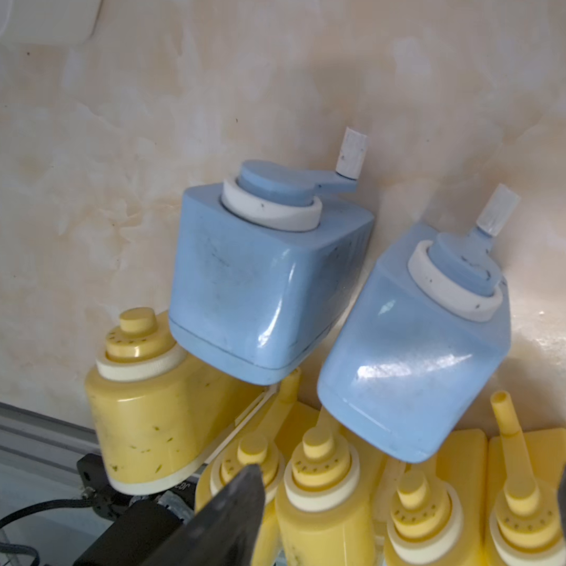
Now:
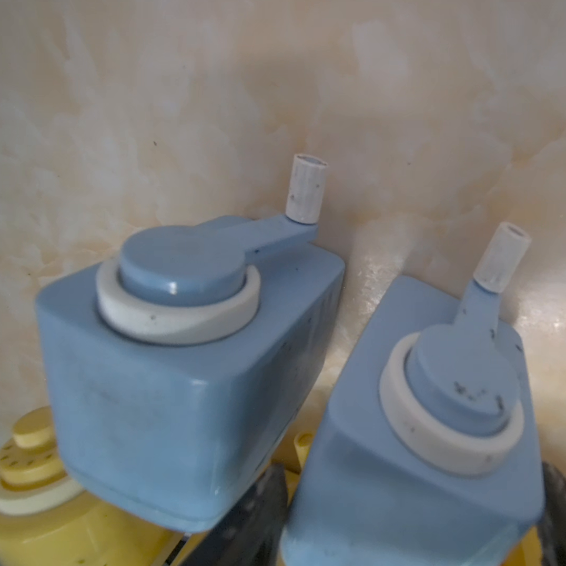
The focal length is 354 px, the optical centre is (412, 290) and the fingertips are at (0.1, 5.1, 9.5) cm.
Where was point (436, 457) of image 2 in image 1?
[445, 298]
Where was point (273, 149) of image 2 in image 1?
[327, 127]
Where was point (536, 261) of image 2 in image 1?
[520, 219]
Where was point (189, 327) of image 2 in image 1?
[282, 217]
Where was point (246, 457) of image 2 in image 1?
[304, 327]
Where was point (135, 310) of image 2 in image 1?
[251, 199]
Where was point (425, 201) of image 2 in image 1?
[438, 169]
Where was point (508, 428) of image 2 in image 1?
[493, 297]
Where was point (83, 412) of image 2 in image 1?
[201, 276]
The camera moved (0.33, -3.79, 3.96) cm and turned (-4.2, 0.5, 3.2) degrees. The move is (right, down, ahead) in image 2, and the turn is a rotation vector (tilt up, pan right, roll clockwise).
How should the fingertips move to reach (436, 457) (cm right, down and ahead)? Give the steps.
In image 1: (445, 298)
Lens distortion: small
Without the rotation = (445, 298) rotated by (4.2, -0.5, -3.2) degrees = (442, 270)
Parallax in y = 270 − 457 = -187 px
Pixels from centre = 270 − 290 = -20 px
Depth = (focal length × move down − pixels from centre × move ahead) / parallax = (354 × (-3.79) − (-20) × 3.96) / (-187) = (-1341.66 − (-79.2)) / (-187) = -1262.46 / (-187) = 6.8 cm
Right of the camera ≈ 0.5 cm
Down from the camera ≈ 3.0 cm
From the fingertips = (right, down, depth) − fingertips = (0.5, 3.0, 6.8) − (0.1, 5.1, 9.5) = (0.4, -2.1, -2.7) cm
Is that point where the fingertips would close? no
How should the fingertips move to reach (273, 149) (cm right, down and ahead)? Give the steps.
In image 1: (327, 127)
Lens distortion: small, but non-square pixels can throw off triangulation
Depth by eye ≈ 13.3 cm
Right of the camera ≈ -5.2 cm
Down from the camera ≈ -4.9 cm
From the fingertips = (right, down, depth) − fingertips = (-5.2, -4.9, 13.3) − (0.1, 5.1, 9.5) = (-5.3, -10.0, 3.8) cm
Is that point where the fingertips would close? no
